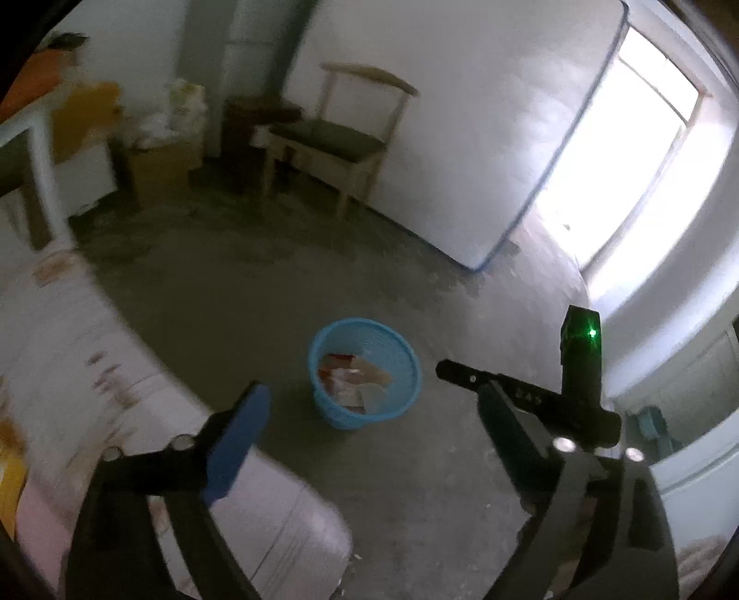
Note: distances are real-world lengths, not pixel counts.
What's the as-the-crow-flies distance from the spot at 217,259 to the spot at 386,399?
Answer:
0.755 metres or so.
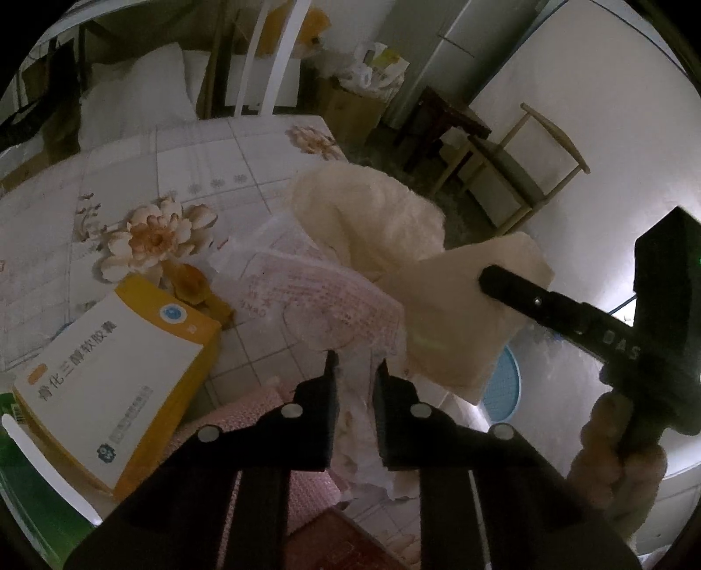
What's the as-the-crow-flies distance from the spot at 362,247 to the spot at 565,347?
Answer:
1.637 metres or so.
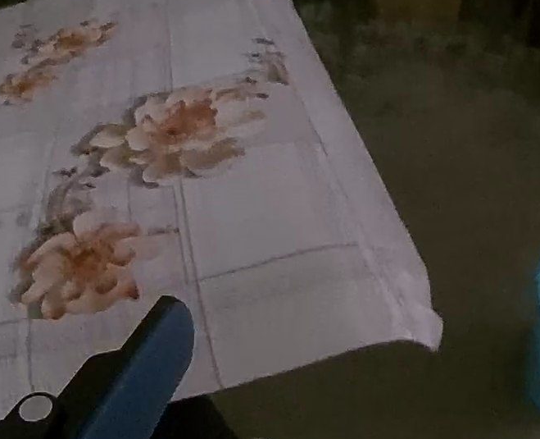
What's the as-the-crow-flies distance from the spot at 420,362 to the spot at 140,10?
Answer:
0.612 metres or so.
